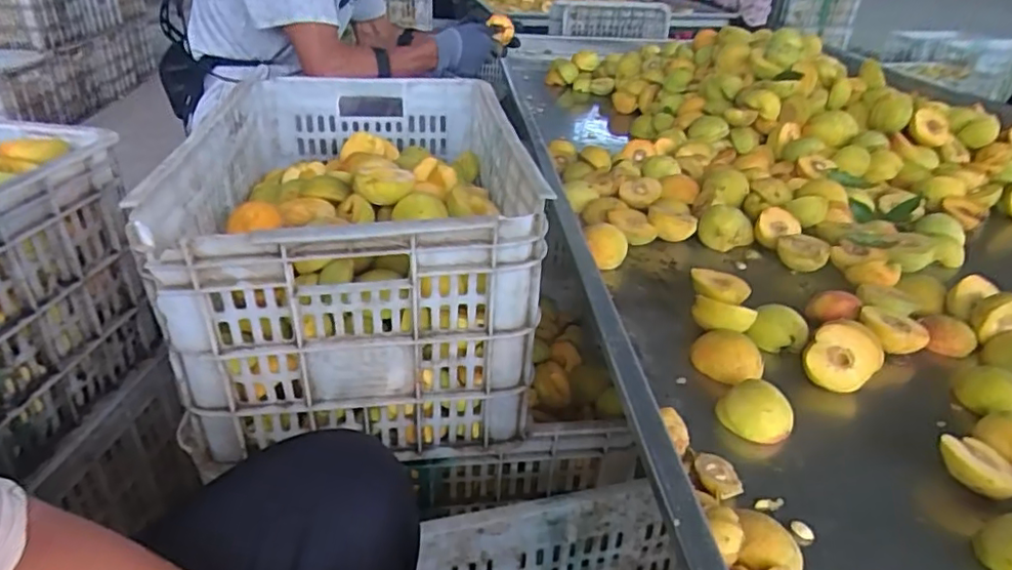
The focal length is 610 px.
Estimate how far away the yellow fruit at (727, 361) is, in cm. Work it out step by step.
Opposite edges: (689, 357), (762, 357)
Real size ≈ 7.0 cm
Apparent size = 762 - 689 = 73 px
Distance from the camera = focal length × real size / apparent size = 610 × 7.0 / 73 = 58.5 cm
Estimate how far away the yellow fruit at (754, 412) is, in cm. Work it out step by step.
Opposite edges: (714, 412), (793, 412)
Real size ≈ 6.8 cm
Apparent size = 793 - 714 = 79 px
Distance from the camera = focal length × real size / apparent size = 610 × 6.8 / 79 = 52.5 cm
